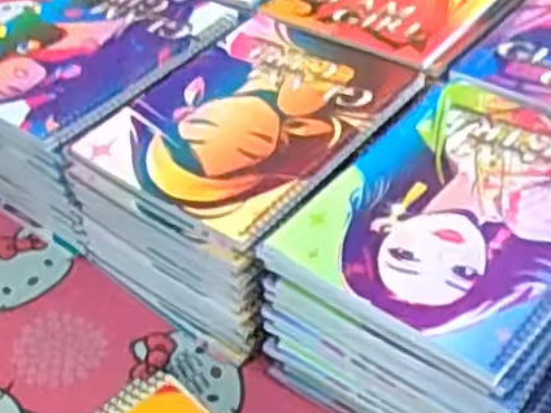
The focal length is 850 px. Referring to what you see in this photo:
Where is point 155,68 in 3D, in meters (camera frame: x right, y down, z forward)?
(-0.089, -0.101, 0.622)

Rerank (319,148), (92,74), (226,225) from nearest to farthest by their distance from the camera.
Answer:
(226,225) → (319,148) → (92,74)

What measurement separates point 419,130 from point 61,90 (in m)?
0.254

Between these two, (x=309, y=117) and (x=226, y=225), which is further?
(x=309, y=117)

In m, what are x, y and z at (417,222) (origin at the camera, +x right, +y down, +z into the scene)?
(0.081, 0.010, 0.490)

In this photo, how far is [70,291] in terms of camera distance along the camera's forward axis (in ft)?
2.022

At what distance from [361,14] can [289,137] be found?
15.5 centimetres

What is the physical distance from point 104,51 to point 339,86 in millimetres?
182

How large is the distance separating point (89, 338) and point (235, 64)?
0.223 metres

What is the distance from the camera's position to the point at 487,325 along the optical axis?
431mm

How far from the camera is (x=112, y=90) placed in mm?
601

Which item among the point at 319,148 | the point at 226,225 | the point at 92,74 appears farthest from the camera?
the point at 92,74

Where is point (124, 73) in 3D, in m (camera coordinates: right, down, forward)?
(-0.110, -0.096, 0.615)

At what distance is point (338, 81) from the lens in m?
0.599

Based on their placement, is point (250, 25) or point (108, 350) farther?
point (250, 25)

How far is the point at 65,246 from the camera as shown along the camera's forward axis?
65.4 centimetres

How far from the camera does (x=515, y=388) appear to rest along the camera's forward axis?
1.414ft

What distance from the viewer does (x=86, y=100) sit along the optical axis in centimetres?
59.3

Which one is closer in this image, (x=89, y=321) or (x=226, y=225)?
(x=226, y=225)

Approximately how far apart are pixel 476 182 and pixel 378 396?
14.0 centimetres

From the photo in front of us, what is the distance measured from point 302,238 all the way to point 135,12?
0.289 meters

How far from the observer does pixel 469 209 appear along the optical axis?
19.53 inches

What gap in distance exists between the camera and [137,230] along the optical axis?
0.547m
